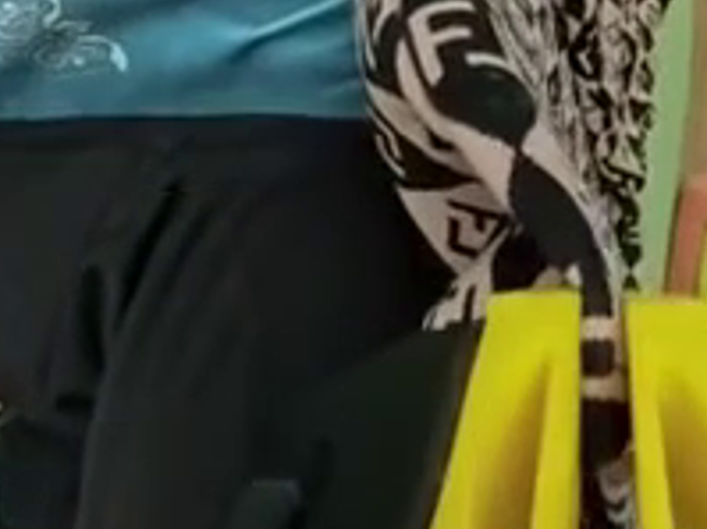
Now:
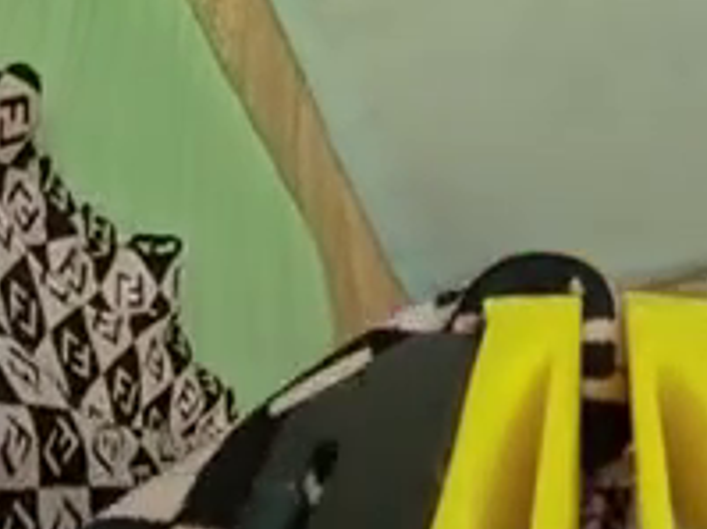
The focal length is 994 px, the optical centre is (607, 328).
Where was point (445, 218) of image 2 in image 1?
out of view
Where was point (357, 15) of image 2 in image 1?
out of view
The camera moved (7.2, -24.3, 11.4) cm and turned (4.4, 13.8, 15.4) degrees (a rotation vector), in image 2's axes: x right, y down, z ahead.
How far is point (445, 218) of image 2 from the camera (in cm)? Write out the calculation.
In image 1: out of view, so can't triangulate
Depth ≈ 210.8 cm
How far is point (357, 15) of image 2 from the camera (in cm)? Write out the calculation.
In image 1: out of view, so can't triangulate
Depth ≈ 155.7 cm
